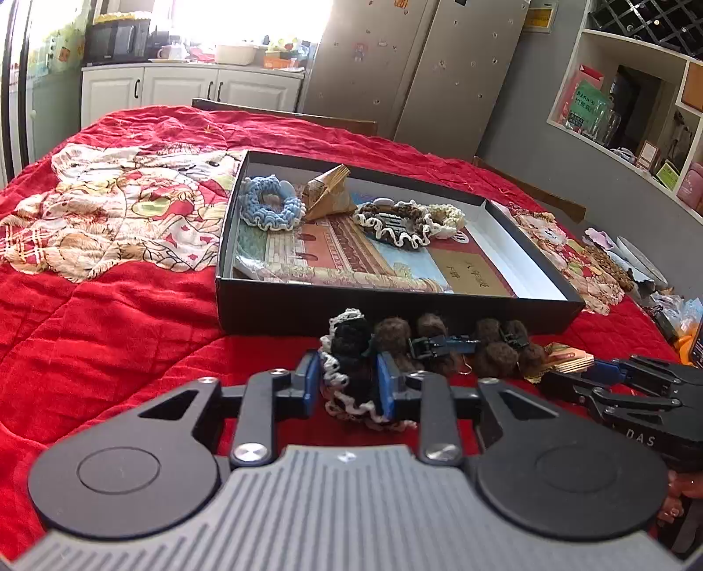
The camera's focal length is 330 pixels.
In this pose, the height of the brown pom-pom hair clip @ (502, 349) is 2.6 cm.
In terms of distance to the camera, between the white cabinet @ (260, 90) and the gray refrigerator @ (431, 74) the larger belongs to the white cabinet.
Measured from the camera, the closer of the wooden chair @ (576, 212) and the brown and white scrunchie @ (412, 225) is the brown and white scrunchie.
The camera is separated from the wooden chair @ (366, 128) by 73.3 cm.
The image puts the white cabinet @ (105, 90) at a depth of 124.1 cm.
